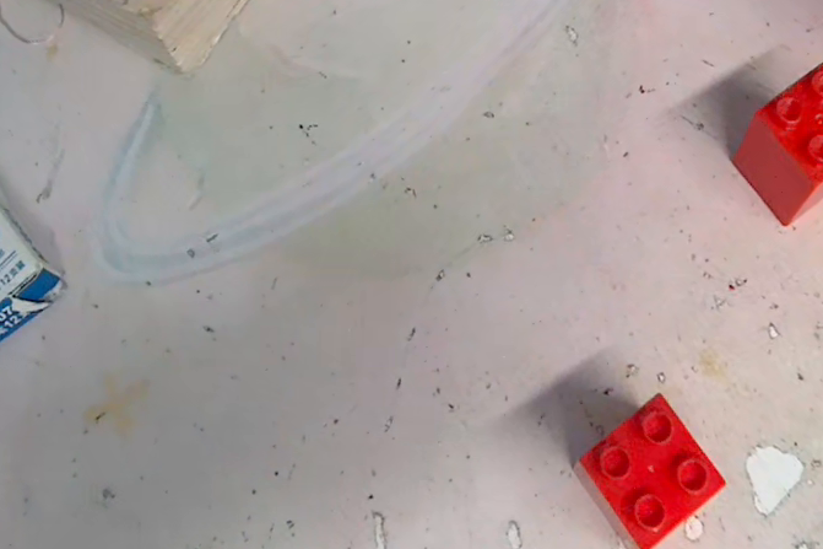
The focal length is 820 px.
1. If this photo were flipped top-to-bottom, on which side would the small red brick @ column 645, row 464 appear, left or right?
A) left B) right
B
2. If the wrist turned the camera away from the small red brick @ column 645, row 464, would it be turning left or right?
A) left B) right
A
